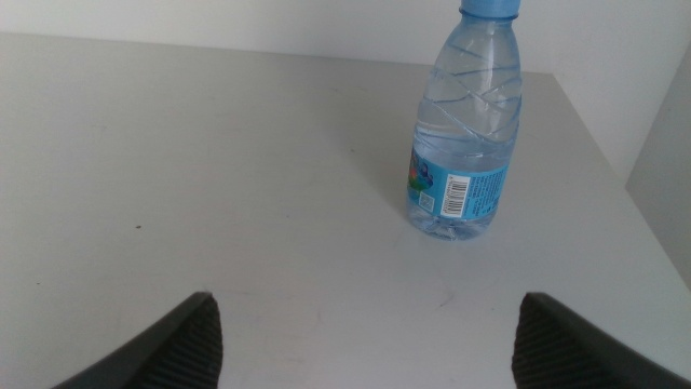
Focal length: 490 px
What distance is the bottle from the camera at in cm? Answer in a sentence.
It's about 28.0 centimetres away.
What's the sideways correction so the jaws line up with the bottle in cm? Tell me briefly.
Close to 6.5 centimetres to the right.
Work out whether, in its camera frame, the gripper shifts up or down to point straight at the bottle. Answer in a sentence.
The gripper should go up.
